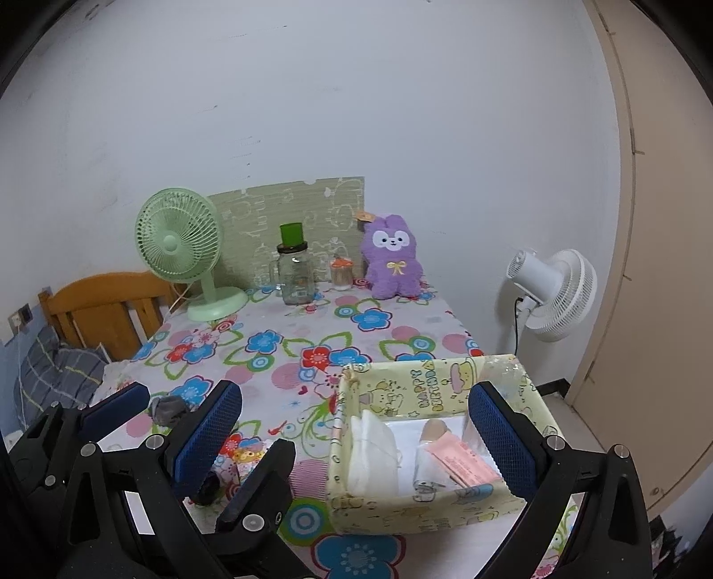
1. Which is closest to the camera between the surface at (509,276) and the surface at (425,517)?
The surface at (425,517)
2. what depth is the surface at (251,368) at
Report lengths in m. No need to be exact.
0.43 m
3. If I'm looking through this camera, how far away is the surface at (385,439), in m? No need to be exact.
0.24 m
